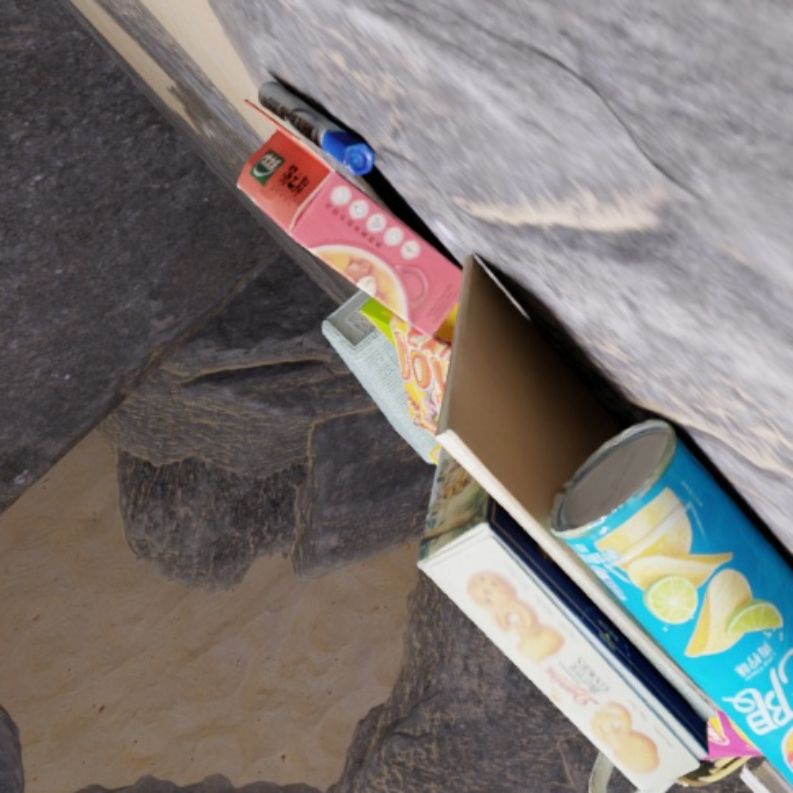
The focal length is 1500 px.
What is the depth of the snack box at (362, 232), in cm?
83.6
